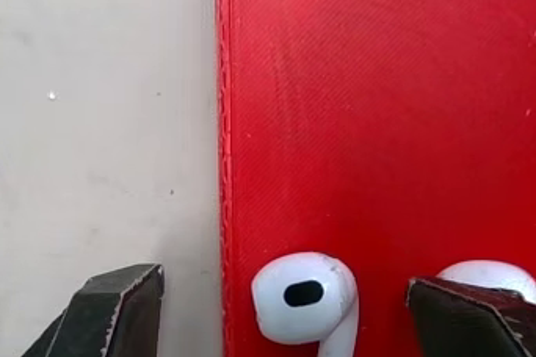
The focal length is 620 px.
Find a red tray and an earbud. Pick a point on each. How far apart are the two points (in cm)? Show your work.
Red tray: at (441, 100), depth ≈ 10.5 cm
Earbud: at (304, 293), depth ≈ 10.1 cm
Difference across the image ≈ 4.0 cm
Depth difference = 10.5 − 10.1 = 0.4 cm
Straight-line distance = √(difference across the image² + depth difference²) = √(4.0² + 0.4²) = 4.0 cm
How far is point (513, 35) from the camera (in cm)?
10.5
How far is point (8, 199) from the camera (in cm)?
10.7
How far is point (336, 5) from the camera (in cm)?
10.1
